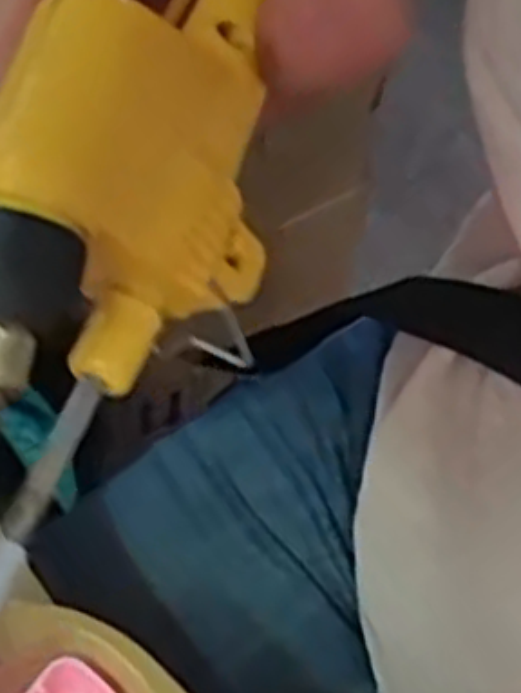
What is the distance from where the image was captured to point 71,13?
0.507ft

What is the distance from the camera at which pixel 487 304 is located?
1.109ft

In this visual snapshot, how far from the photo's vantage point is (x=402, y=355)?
0.379 metres

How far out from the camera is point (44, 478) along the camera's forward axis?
0.161m

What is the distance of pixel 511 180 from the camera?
25.0 cm

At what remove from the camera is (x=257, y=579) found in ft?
1.227
